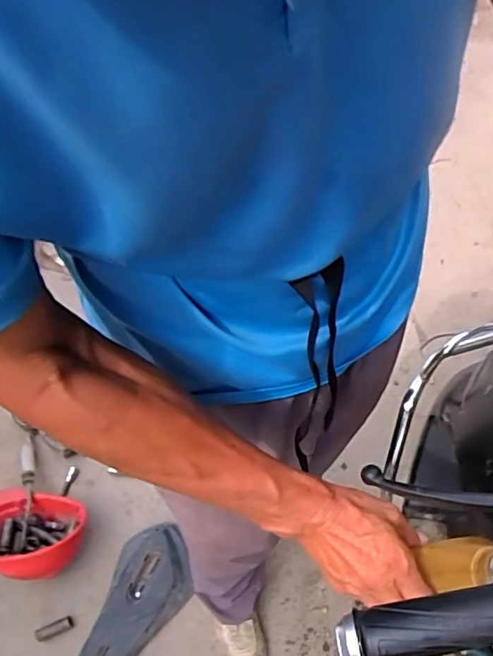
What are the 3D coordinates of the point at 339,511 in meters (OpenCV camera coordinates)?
(0.080, 0.161, 0.450)

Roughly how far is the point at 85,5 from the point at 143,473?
0.290m

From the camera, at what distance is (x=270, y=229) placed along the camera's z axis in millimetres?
350

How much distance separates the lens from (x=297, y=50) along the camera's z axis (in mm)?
253

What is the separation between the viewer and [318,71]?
27.1 centimetres

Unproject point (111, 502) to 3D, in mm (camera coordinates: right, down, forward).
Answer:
(-323, 436, 1325)

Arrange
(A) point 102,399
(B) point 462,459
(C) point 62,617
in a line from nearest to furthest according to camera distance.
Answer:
(A) point 102,399
(B) point 462,459
(C) point 62,617

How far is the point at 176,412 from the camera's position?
0.415 metres

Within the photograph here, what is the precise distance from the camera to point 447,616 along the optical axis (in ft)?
0.926

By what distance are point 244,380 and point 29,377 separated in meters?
0.210

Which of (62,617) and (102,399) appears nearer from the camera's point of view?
(102,399)

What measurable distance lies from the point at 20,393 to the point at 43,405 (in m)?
0.015

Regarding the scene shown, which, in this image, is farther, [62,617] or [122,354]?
[62,617]

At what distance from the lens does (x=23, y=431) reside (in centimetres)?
142.3

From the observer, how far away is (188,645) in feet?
3.665

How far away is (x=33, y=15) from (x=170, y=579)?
1.173m

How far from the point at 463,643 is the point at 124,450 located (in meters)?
0.256

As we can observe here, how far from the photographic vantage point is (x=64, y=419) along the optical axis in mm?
379

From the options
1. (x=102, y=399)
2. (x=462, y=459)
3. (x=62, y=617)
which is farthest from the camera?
(x=62, y=617)

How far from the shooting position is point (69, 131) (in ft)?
0.834

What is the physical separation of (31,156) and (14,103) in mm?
24

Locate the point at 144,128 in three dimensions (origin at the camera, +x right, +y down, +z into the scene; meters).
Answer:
(-0.039, -0.075, 0.257)
